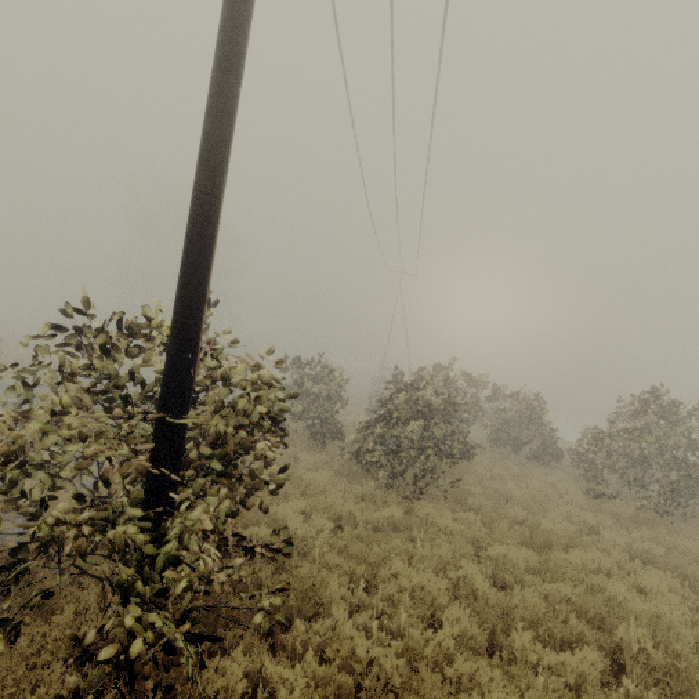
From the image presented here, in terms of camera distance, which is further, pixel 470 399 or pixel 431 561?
pixel 470 399

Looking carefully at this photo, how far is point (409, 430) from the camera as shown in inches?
403

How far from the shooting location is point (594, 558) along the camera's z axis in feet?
26.6

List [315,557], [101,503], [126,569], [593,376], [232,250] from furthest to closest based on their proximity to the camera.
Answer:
[593,376], [232,250], [315,557], [101,503], [126,569]

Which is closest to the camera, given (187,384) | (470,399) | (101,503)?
(187,384)

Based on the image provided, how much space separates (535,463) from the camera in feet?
54.9

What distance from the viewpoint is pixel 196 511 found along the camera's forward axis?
351cm

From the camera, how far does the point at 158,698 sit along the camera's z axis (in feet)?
11.8

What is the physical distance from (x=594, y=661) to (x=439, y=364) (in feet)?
40.7

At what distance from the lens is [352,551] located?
6634mm

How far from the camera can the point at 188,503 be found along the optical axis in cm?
337

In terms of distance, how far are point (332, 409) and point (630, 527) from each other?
880 centimetres

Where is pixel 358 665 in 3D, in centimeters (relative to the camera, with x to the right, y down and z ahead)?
(10, 345, 454)

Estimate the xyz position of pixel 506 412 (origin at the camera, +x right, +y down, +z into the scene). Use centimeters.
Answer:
(613, 253, 1704)

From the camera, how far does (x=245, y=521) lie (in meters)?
7.35

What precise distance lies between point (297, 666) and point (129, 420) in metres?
2.92

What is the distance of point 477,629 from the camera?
16.9ft

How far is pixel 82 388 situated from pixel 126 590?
1888 millimetres

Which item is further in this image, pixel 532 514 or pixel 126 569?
pixel 532 514

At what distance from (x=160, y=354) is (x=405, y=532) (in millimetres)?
6137

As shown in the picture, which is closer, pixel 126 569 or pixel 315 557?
pixel 126 569

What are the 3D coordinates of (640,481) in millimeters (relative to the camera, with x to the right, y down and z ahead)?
(8639, 3970, 12738)
